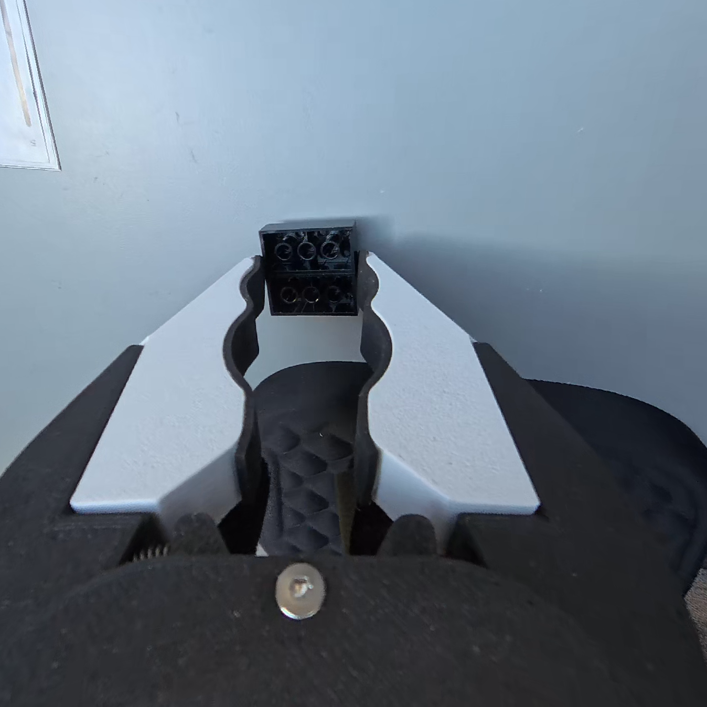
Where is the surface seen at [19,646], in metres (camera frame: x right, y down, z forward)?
(-0.037, 0.031, 0.048)

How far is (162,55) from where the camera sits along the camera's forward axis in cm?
12.3

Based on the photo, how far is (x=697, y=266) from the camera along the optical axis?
0.138 m

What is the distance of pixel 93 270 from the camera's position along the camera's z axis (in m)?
0.170

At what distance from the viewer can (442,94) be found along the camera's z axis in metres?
0.121

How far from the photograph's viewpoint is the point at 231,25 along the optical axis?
0.381 feet

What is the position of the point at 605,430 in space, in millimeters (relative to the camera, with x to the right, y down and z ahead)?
(83, 23, 156)

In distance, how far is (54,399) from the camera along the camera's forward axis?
0.216m

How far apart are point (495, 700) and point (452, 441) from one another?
0.113 ft

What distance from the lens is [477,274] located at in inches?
5.88

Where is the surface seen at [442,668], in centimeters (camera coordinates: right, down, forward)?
(0.9, 3.2, 5.0)

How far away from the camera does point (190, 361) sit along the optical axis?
87 millimetres

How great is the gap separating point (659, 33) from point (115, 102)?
16.7cm

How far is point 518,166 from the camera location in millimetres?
129

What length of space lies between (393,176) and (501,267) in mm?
48
